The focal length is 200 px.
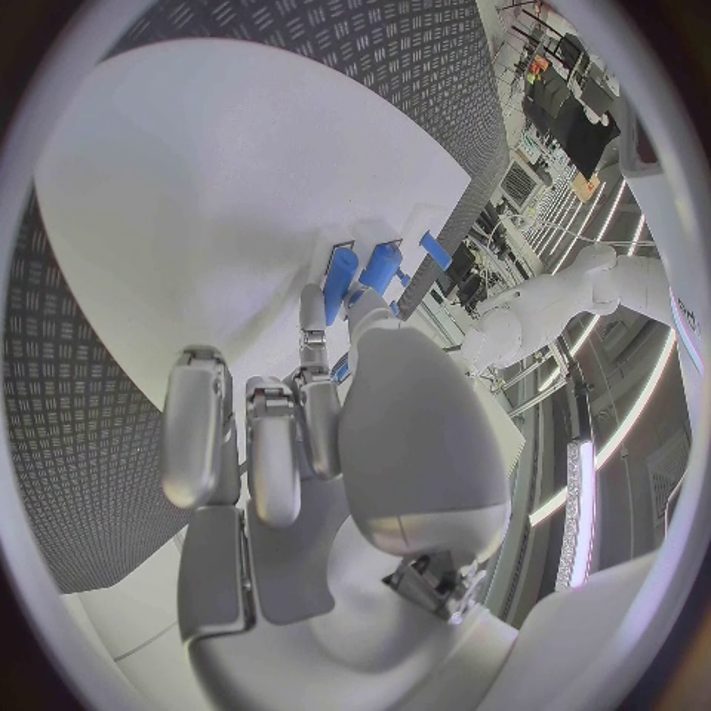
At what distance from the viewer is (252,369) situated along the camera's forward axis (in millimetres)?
145

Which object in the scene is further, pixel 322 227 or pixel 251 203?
pixel 322 227

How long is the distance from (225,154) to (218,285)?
0.046 metres

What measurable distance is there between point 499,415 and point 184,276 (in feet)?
4.659

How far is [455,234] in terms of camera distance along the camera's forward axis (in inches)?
15.80

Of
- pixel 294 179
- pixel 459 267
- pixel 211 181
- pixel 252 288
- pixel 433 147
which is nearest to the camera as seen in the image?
pixel 211 181

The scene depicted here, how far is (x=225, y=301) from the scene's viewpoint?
8.7 centimetres

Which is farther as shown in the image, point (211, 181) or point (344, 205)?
point (344, 205)

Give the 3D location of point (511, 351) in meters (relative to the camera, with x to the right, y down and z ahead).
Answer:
(0.287, -0.004, 0.282)

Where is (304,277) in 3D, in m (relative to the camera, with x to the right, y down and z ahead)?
(-0.028, -0.040, 0.123)

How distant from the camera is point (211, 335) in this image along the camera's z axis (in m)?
0.091

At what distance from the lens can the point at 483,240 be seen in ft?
2.104

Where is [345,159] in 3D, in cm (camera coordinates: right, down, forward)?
(-0.1, -7.8, 8.2)

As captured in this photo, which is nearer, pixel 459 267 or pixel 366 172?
pixel 366 172

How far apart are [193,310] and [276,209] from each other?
5.2cm

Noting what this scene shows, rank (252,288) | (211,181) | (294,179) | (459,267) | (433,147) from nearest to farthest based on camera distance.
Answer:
(211,181) < (294,179) < (252,288) < (433,147) < (459,267)

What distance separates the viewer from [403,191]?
0.136 meters

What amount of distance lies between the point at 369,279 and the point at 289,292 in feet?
0.186

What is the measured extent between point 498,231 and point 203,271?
0.847m

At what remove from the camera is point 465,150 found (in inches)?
6.17

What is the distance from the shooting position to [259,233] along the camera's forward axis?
0.078 m

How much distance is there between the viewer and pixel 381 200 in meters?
0.125

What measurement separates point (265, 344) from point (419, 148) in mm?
163
